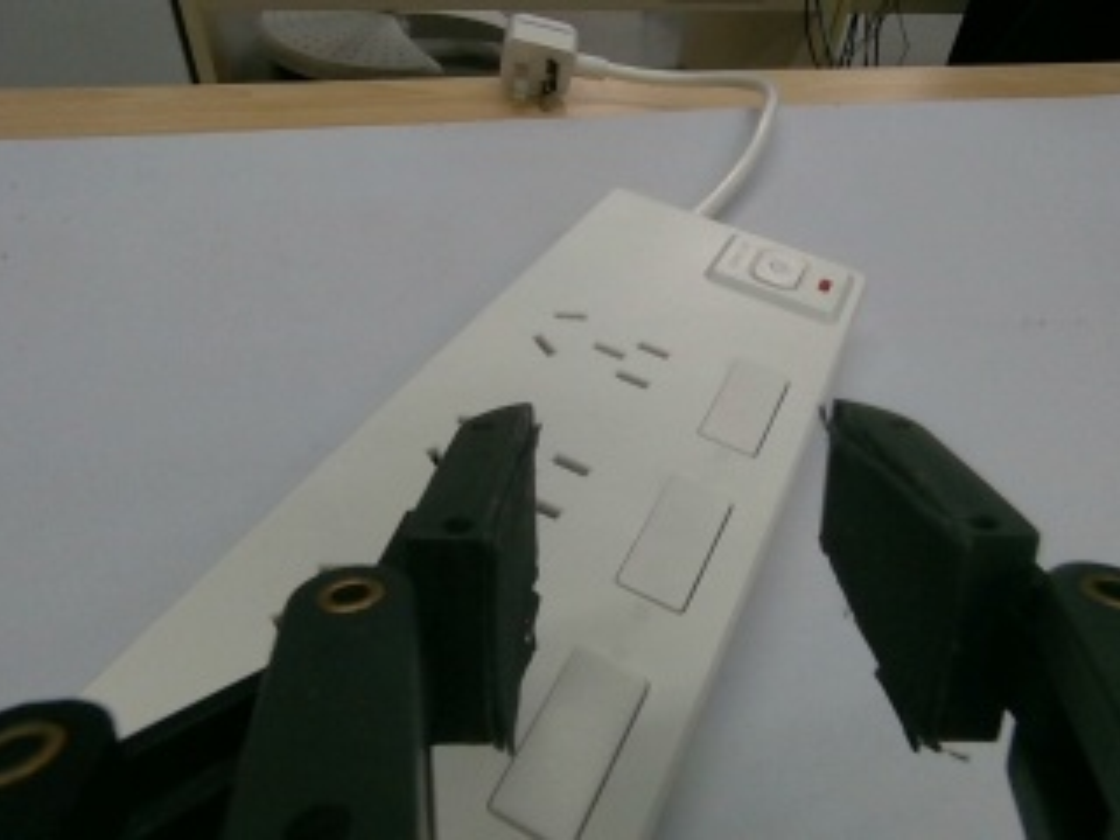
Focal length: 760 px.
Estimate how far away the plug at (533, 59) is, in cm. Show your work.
Physical size ~ 3.6 cm
Opposite edges: (501, 51), (573, 69)
Size in the image = sqrt((573 - 501)**2 + (69 - 51)**2) = 74 px
Distance from the camera = focal length * physical size / size in the image = 760 * 3.6 / 74 = 37.0 cm
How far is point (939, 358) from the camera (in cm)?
24.3
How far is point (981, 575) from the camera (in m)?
0.07
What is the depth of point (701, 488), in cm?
15.8
